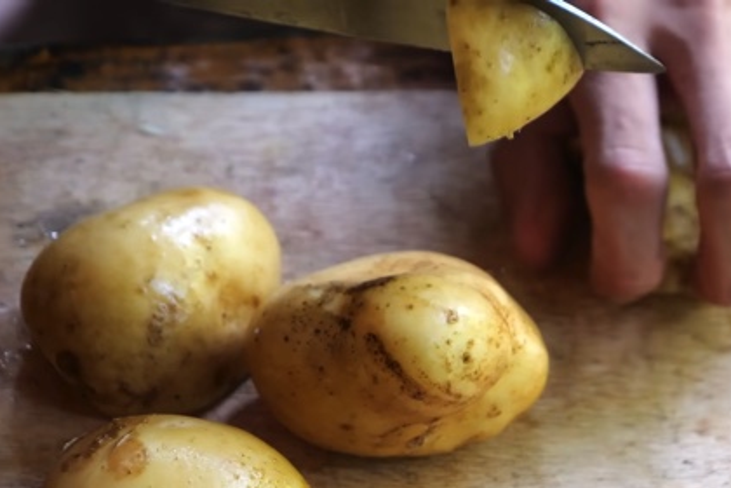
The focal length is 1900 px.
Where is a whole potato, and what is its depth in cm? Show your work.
Location: (397, 356)
Edge pixels: (248, 356), (547, 356)
Apparent size = 547 - 248 = 299 px
Real size ~ 7.4 cm
Distance = focal length * real size / apparent size = 1900 * 7.4 / 299 = 47.0 cm
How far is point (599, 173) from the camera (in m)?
0.506
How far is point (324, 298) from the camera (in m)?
0.472
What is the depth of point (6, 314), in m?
0.520
